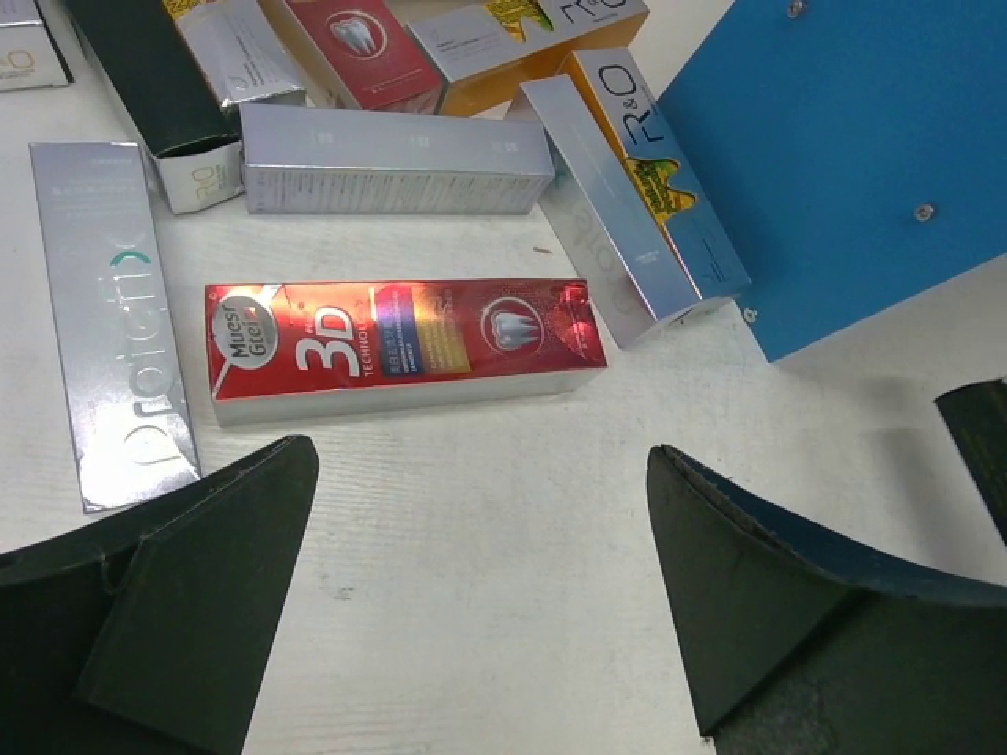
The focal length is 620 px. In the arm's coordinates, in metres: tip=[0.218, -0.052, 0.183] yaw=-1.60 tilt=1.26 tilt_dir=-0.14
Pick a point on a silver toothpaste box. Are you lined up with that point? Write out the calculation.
Silver toothpaste box: at (131, 425)
Going straight down, the gripper lands at: (374, 533)
Error right in the image ≈ -0.107 m
Error up in the image ≈ 0.033 m
Image right, in the arm's axes = (cos(yaw), sin(yaw)) = (cos(-1.60), sin(-1.60)) = (-0.029, -1.000)
Image up, in the arm's axes = (-sin(yaw), cos(yaw)) = (1.000, -0.029)
Move = error right * image right + error up * image up = -0.107 * (-0.029, -1.000) + 0.033 * (1.000, -0.029) = (0.036, 0.106) m
New position = tip + move = (0.218, -0.052) + (0.036, 0.106) = (0.254, 0.054) m
Length of the move = sqrt(0.036^2 + 0.106^2) = 0.112 m
Lined up (within 0.02 m)? 0.112 >= 0.02, so no
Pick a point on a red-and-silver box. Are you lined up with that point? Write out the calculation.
Red-and-silver box: at (299, 349)
Going straight down, the gripper lands at: (374, 533)
Error right in the image ≈ -0.046 m
Error up in the image ≈ 0.075 m
Image right, in the arm's axes = (cos(yaw), sin(yaw)) = (cos(-1.60), sin(-1.60)) = (-0.029, -1.000)
Image up, in the arm's axes = (-sin(yaw), cos(yaw)) = (1.000, -0.029)
Move = error right * image right + error up * image up = -0.046 * (-0.029, -1.000) + 0.075 * (1.000, -0.029) = (0.076, 0.044) m
New position = tip + move = (0.218, -0.052) + (0.076, 0.044) = (0.294, -0.008) m
Length of the move = sqrt(0.076^2 + 0.044^2) = 0.088 m
Lined up (within 0.02 m)? 0.088 >= 0.02, so no
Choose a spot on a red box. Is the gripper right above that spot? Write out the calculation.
Red box: at (351, 46)
Going straight down, the gripper lands at: (374, 533)
Error right in the image ≈ -0.042 m
Error up in the image ≈ 0.259 m
Image right, in the arm's axes = (cos(yaw), sin(yaw)) = (cos(-1.60), sin(-1.60)) = (-0.029, -1.000)
Image up, in the arm's axes = (-sin(yaw), cos(yaw)) = (1.000, -0.029)
Move = error right * image right + error up * image up = -0.042 * (-0.029, -1.000) + 0.259 * (1.000, -0.029) = (0.260, 0.034) m
New position = tip + move = (0.218, -0.052) + (0.260, 0.034) = (0.478, -0.018) m
Length of the move = sqrt(0.260^2 + 0.034^2) = 0.262 m
Lined up (within 0.02 m)? 0.262 >= 0.02, so no
